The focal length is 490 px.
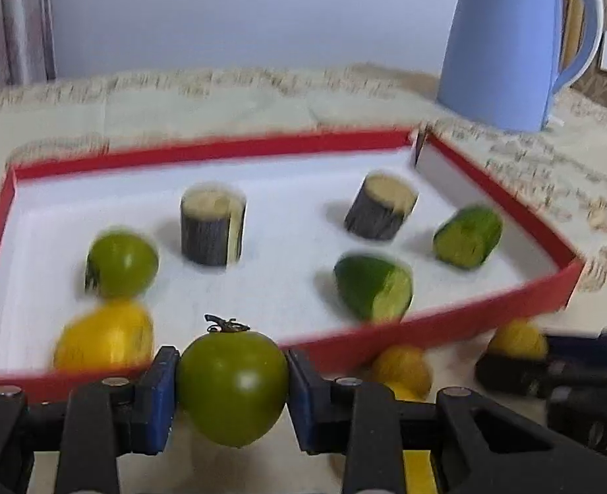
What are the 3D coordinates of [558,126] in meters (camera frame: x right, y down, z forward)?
(0.358, -0.162, 0.605)

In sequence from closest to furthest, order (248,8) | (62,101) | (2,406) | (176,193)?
1. (2,406)
2. (176,193)
3. (62,101)
4. (248,8)

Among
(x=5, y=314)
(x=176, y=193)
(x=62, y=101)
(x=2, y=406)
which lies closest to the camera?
(x=2, y=406)

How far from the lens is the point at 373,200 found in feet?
0.951

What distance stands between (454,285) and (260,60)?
101.1cm

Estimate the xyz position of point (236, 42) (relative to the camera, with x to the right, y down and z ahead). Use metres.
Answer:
(-0.152, -0.500, 1.127)

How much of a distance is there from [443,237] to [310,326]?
3.96 inches

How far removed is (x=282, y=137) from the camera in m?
0.348

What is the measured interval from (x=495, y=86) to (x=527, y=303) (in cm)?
39.3

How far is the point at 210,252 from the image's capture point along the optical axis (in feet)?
0.840

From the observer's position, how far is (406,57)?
112.2 cm

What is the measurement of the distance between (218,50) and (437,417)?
1192 mm

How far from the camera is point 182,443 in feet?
0.568

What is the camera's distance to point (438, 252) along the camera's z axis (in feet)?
0.950

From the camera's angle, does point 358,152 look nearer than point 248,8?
Yes

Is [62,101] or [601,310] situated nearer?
[601,310]

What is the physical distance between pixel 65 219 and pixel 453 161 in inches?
10.99

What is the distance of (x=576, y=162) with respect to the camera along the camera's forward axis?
49.8 centimetres

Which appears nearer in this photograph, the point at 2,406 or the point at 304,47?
the point at 2,406

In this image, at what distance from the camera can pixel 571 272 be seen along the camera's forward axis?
24.5cm

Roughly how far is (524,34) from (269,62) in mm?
756

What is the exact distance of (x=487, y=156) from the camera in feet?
1.538

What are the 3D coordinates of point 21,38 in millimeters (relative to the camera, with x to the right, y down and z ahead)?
(-623, -477, 910)
